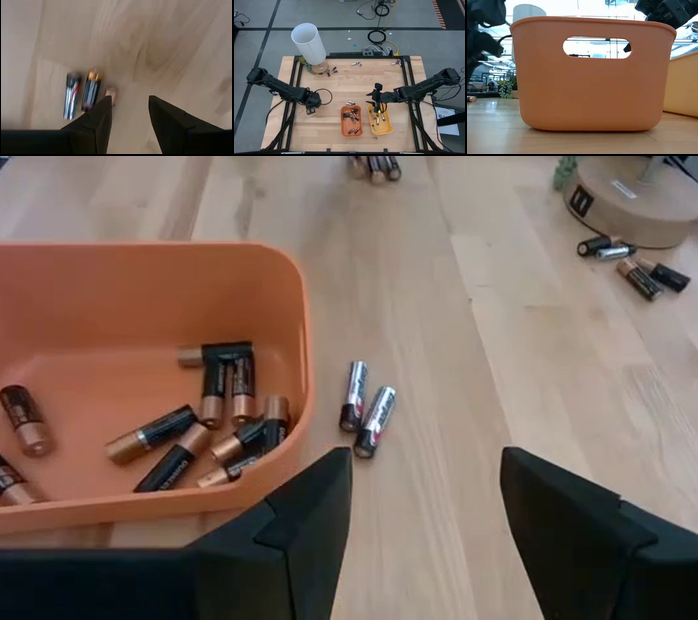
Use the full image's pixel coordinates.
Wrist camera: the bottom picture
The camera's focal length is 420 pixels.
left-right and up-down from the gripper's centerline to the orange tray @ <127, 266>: Left by 16.0 cm, then up by 3.8 cm
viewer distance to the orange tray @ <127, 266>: 23.7 cm
